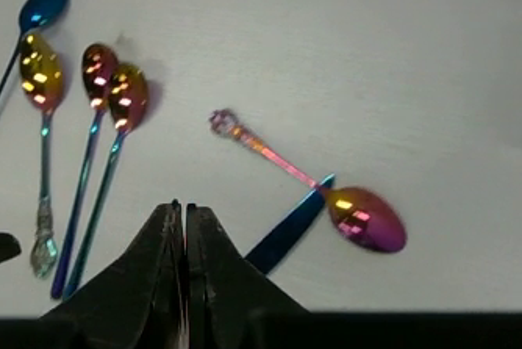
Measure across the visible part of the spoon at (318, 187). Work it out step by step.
Actual span ≈ 16.2 cm
Opposite edges: (211, 116), (403, 244)
Span in pixels = √((403 - 211)² + (244 - 116)²) = 231 px
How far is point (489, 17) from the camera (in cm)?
39.7
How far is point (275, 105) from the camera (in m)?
0.447
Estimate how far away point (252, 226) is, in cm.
43.4
